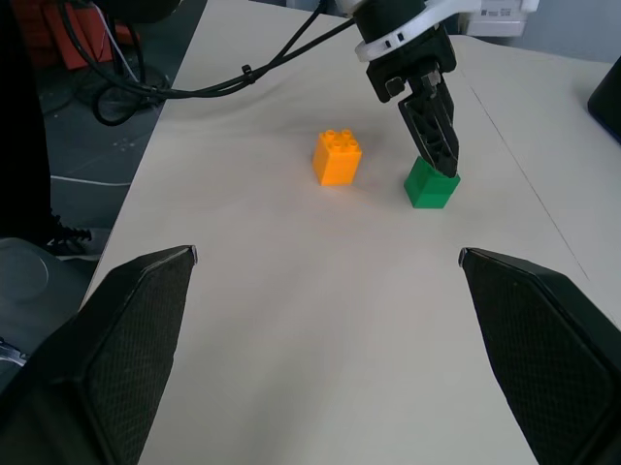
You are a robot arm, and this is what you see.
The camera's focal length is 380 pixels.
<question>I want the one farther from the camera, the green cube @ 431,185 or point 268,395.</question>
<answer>the green cube @ 431,185</answer>
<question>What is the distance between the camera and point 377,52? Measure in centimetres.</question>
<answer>26.0 centimetres</answer>
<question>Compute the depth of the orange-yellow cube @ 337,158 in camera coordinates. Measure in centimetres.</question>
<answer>32.7 centimetres</answer>
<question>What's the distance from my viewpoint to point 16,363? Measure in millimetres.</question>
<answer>357 millimetres</answer>
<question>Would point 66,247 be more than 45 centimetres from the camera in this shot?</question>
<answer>yes</answer>
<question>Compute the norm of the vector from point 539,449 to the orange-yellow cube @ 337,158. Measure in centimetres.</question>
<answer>27.9 centimetres</answer>
